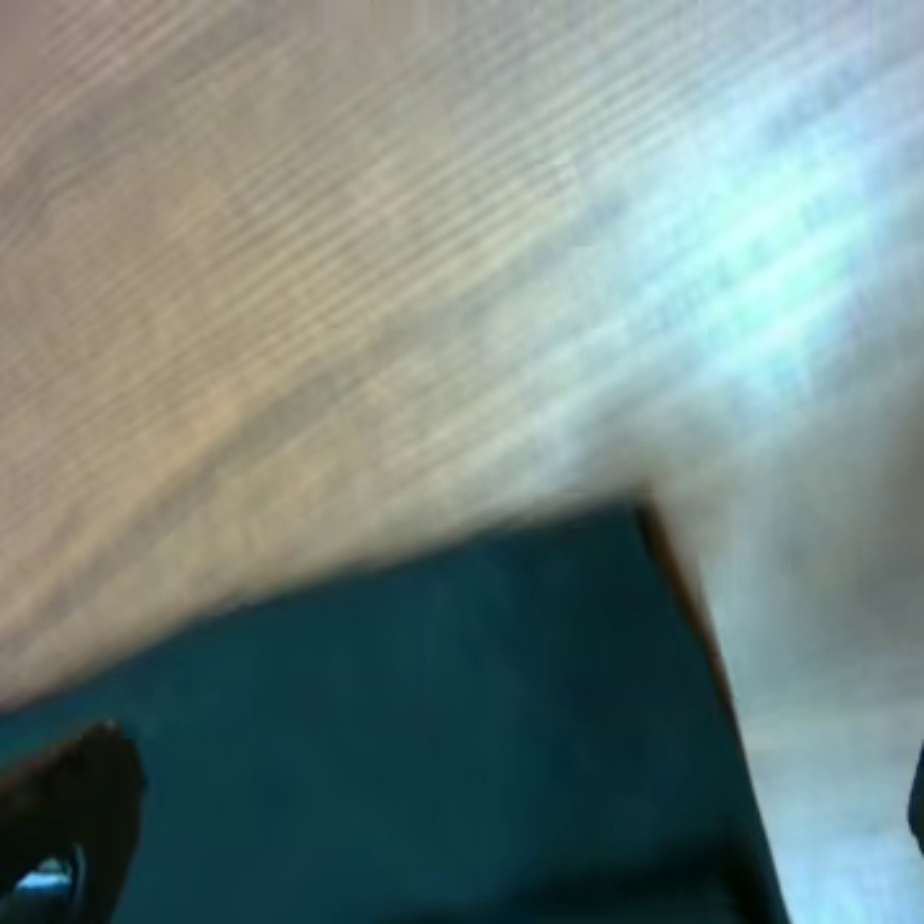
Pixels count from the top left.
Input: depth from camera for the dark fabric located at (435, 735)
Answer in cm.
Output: 22 cm
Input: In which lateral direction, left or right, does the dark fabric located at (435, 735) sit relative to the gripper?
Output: Left
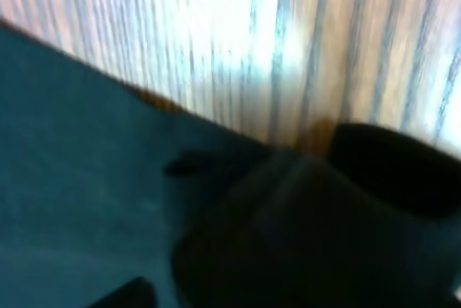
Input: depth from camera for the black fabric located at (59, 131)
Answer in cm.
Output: 12 cm
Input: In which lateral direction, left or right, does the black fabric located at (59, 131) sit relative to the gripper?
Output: Left
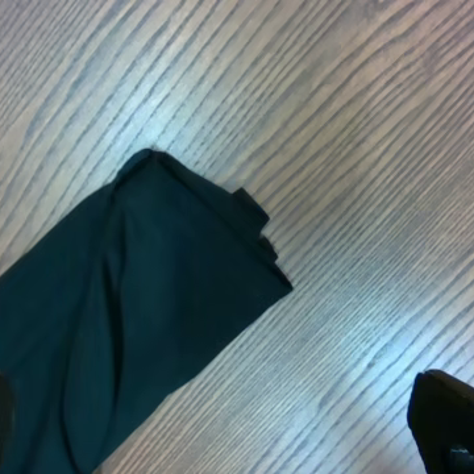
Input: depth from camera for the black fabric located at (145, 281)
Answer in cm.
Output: 29 cm
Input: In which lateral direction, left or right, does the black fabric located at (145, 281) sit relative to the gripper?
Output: Left
